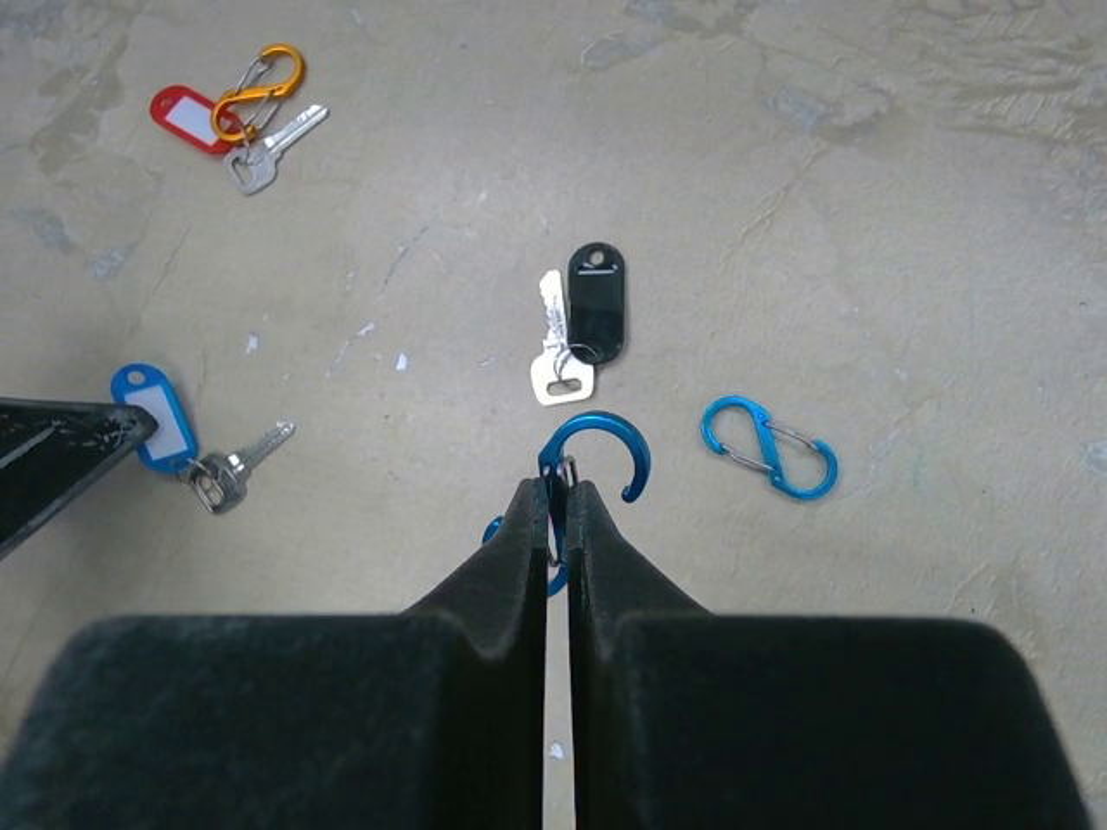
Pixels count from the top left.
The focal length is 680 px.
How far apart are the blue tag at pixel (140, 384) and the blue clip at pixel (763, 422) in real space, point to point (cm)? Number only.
26.3

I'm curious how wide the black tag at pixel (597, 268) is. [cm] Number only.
2.2

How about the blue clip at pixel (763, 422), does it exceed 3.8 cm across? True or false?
False.

